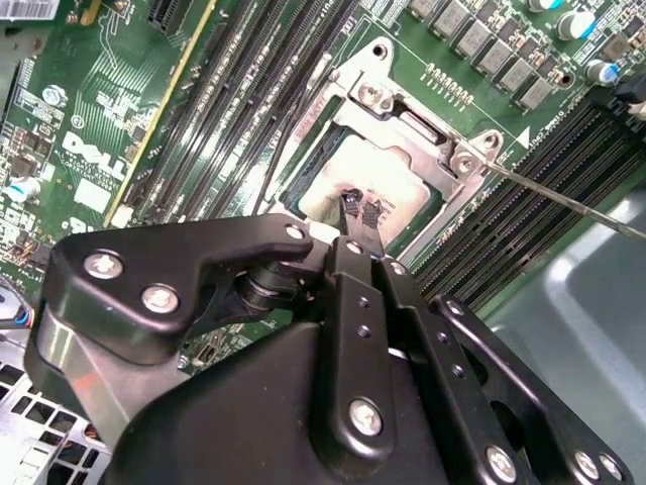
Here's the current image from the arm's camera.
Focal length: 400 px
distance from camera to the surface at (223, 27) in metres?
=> The surface at (223, 27) sits about 0.138 m away.
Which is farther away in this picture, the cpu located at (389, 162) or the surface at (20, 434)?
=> The more distant is the surface at (20, 434).
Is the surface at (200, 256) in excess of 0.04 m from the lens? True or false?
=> true
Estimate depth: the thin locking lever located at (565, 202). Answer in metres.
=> About 0.120 m.
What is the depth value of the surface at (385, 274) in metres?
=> 0.125 m or so.
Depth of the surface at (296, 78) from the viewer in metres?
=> Roughly 0.146 m.
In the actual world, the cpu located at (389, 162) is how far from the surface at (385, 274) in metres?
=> About 0.051 m, straight-line.
